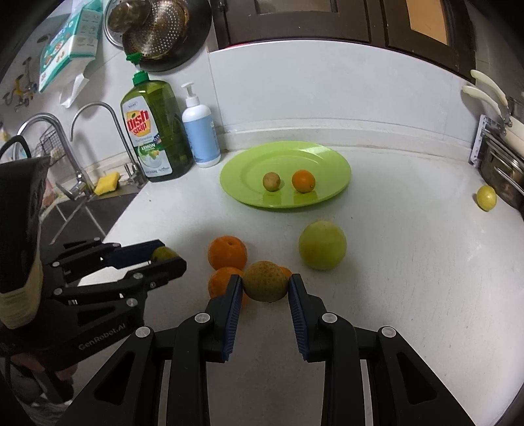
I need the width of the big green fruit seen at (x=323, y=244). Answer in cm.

Approx. 4.7cm.

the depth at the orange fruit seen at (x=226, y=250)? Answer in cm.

Approx. 19.7cm.

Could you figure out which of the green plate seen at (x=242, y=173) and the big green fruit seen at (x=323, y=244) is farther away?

The green plate.

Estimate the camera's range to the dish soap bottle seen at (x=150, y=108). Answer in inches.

Approx. 11.2in.

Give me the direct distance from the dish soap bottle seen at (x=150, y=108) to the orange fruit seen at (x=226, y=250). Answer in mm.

Approx. 311mm.

